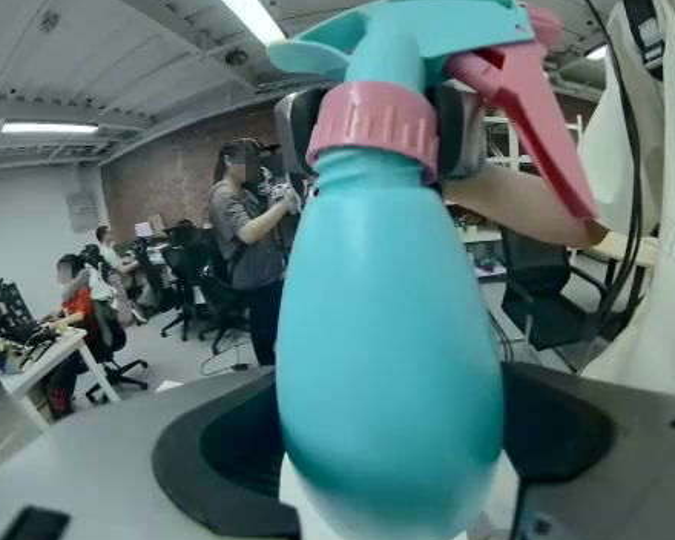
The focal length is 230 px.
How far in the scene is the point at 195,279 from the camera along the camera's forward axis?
205.4cm

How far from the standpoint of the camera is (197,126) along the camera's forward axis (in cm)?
306.6

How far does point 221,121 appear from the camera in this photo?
2.969m

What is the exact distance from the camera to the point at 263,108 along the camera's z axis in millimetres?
2804

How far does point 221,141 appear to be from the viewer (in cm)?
306.1

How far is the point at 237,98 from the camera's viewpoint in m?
2.736
